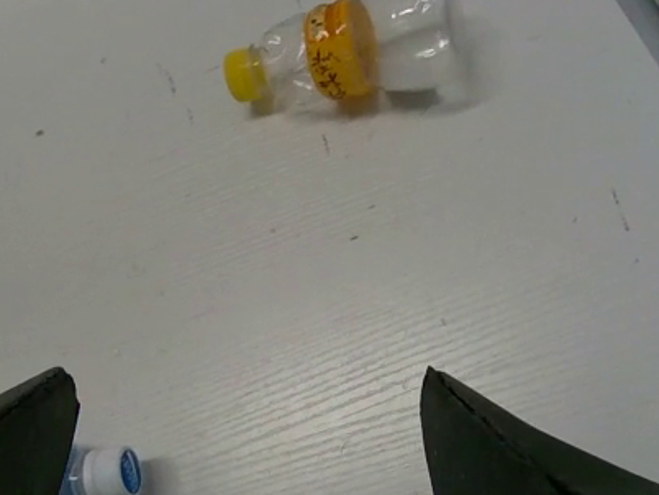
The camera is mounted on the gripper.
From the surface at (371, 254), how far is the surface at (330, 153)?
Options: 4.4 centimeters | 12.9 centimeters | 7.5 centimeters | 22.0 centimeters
7.5 centimeters

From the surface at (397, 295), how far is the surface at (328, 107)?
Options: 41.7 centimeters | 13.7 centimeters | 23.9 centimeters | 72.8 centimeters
13.7 centimeters

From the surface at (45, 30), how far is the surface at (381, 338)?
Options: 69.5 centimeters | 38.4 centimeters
38.4 centimeters

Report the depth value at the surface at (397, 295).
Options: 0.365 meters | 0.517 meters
0.365 meters

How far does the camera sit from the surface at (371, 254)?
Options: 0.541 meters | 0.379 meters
0.379 meters

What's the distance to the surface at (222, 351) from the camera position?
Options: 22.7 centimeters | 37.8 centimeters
37.8 centimeters

